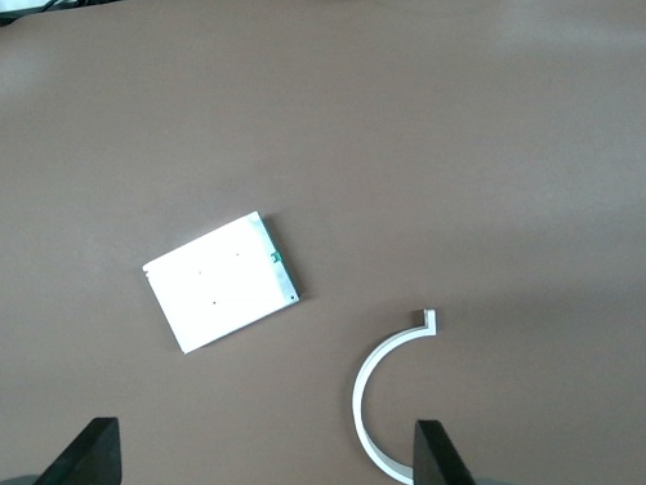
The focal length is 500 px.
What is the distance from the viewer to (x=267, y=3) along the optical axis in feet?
1.757

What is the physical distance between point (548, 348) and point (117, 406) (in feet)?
1.533

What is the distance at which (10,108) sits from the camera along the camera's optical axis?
1.762ft

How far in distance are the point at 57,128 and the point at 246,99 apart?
212mm

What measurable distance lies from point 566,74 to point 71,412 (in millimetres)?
643

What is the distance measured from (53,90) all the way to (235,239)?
0.268 metres

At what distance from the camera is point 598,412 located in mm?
527

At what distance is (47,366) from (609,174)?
63.7 cm

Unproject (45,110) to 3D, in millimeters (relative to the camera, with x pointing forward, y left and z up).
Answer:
(537, 305, 146)

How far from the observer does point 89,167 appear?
1.759 feet

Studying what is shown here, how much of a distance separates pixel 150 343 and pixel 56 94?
0.292 m

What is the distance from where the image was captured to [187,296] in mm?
496

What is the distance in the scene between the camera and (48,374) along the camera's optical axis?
1.754 feet

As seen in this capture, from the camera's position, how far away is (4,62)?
537 mm

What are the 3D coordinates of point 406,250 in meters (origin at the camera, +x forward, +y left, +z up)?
(0.532, -0.088, -0.009)

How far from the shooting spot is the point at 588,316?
1.733 ft

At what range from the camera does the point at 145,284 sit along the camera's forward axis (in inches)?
21.06

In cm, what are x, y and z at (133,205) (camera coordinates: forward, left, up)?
(53.6, 20.7, 4.0)
